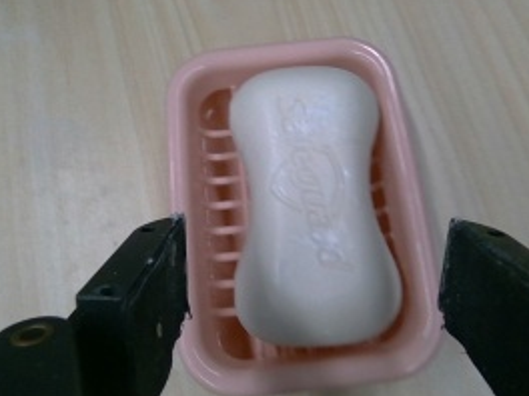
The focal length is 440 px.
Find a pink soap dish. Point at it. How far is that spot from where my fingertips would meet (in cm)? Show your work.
Where the fingertips would meet: pixel (306, 239), depth ≈ 11.2 cm
Pink soap dish: pixel (245, 369), depth ≈ 13.1 cm
Forward = object depth − fingertip depth = 13.1 − 11.2 = 1.9 cm
Right of the fingertips ≈ -1.7 cm
Down from the fingertips ≈ 4.0 cm
Total distance = √(forward² + right² + down²) = √(1.9² + (-1.7)² + 4.0²) = 4.7 cm
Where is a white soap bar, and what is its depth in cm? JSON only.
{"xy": [317, 295], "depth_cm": 12.3}
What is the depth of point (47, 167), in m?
0.189
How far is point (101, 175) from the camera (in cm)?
18.7
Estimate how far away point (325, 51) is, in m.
0.161
